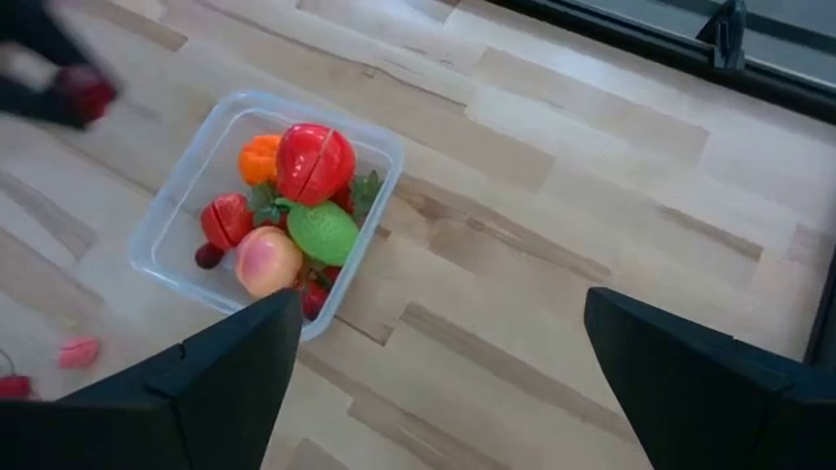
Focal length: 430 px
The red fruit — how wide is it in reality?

2.3 in, roughly.

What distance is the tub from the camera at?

Close to 13.2 in.

